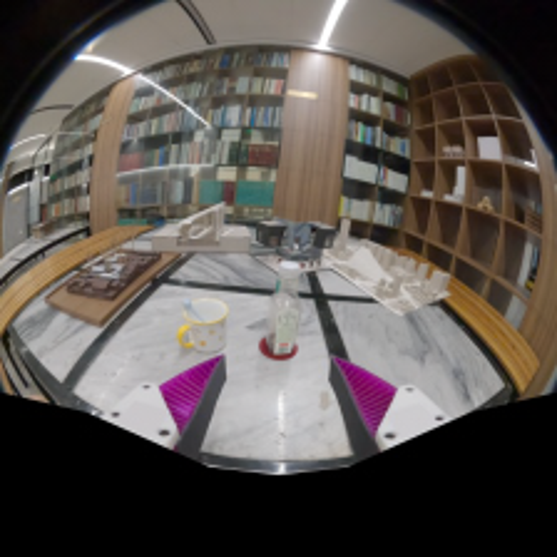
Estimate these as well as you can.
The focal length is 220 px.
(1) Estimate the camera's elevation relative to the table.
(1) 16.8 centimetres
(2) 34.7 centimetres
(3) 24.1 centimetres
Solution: 2
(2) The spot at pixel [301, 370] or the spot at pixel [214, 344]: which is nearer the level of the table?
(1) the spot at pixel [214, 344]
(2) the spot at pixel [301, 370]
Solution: 2
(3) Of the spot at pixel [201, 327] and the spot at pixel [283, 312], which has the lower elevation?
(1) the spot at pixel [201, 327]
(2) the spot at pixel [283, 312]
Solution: 1
